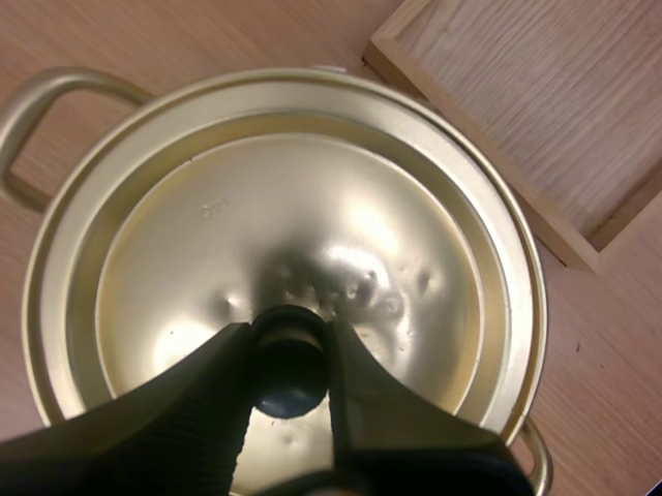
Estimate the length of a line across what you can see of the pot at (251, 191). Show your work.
True span ≈ 16.0 cm
Edges: (42, 226), (546, 297)
Apparent span = √((546 − 42)² + (297 − 226)²) = 509 px
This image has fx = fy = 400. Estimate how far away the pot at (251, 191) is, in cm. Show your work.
Depth = focal length × true span / apparent span = 400 × 16.0 / 509 = 12.6 cm
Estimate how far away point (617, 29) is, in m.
0.201
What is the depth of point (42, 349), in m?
0.126
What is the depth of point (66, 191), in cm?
12.2
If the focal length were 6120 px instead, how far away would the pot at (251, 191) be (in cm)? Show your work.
Depth = focal length × true span / apparent span = 6120 × 16.0 / 509 = 192.4 cm
